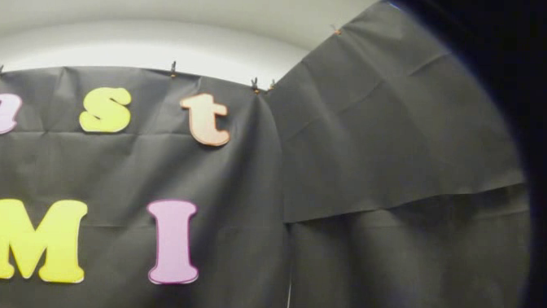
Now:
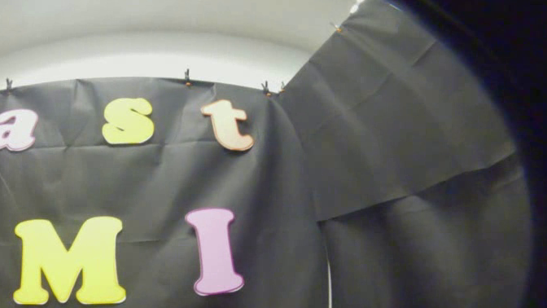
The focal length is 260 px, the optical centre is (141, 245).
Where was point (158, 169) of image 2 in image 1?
[128, 159]
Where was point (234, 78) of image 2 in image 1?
[223, 73]
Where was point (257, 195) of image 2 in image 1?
[225, 191]
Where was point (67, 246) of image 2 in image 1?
[35, 226]
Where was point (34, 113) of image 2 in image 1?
[18, 98]
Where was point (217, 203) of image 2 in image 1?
[182, 195]
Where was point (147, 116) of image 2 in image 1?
[125, 106]
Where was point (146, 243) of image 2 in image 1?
[108, 228]
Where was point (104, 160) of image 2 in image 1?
[78, 147]
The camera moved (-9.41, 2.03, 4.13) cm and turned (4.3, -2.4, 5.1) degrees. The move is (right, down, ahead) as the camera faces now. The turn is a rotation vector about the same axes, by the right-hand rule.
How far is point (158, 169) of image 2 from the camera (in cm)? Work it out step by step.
In image 1: (128, 159)
Lens distortion: too large to triangulate
Depth by eye ~ 87.8 cm
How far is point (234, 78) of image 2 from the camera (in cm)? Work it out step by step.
In image 1: (223, 73)
Lens distortion: too large to triangulate
Depth by eye ~ 101.0 cm
